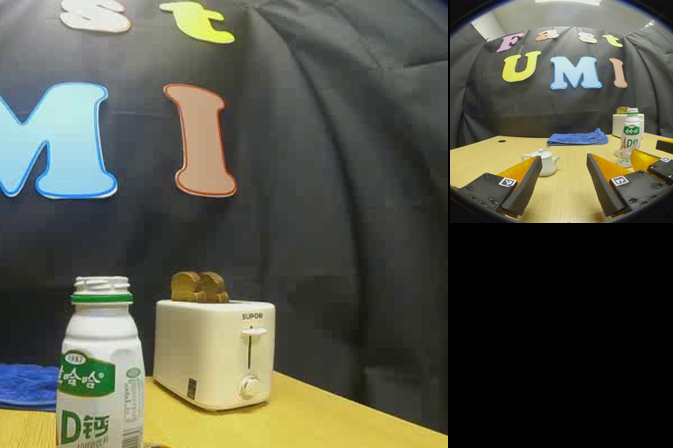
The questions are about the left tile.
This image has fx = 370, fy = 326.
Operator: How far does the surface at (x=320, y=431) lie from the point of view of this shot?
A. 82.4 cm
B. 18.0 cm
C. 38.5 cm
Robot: C.
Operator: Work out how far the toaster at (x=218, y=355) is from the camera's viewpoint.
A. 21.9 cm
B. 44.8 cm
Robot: B.
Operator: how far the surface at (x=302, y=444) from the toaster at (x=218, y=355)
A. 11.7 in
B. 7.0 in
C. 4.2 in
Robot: B.
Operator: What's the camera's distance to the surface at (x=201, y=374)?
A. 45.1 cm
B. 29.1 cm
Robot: A.
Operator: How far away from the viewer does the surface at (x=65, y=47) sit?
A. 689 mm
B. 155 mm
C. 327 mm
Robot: A.
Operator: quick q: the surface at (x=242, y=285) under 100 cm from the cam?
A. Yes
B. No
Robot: A.
